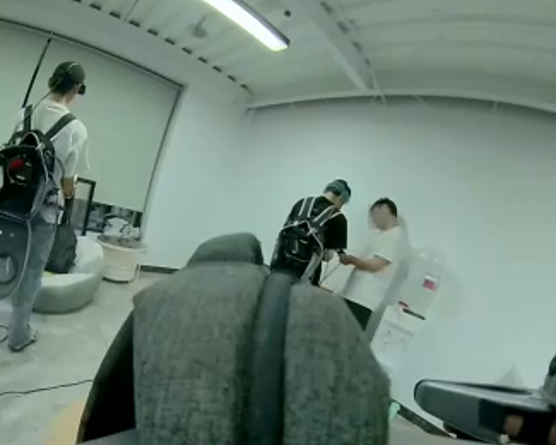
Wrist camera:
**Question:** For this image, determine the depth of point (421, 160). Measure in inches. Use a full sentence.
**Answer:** From the viewpoint of this photo, point (421, 160) is 81 in away.

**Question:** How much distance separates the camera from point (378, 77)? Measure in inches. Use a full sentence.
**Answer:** The depth of point (378, 77) is 91 in.

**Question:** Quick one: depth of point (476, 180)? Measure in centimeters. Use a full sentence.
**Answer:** Measured from the camera, point (476, 180) is 173 cm away.

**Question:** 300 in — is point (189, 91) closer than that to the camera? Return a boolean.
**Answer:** True

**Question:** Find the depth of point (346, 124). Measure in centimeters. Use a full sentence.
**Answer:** From the viewpoint of this photo, point (346, 124) is 263 cm away.

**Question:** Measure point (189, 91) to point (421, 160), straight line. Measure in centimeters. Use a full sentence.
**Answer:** The actual distance between point (189, 91) and point (421, 160) is close to 272 cm.

